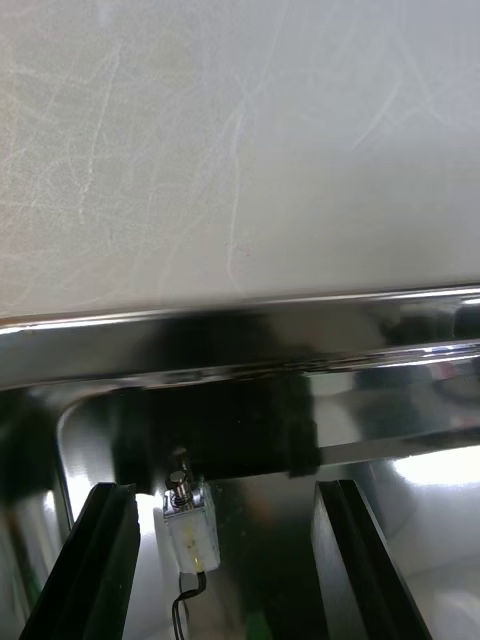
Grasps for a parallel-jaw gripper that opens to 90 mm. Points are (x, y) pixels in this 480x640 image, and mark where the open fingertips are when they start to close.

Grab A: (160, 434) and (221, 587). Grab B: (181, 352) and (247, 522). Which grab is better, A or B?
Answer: A

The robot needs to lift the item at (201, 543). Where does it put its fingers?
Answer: [[129, 526], [251, 505]]

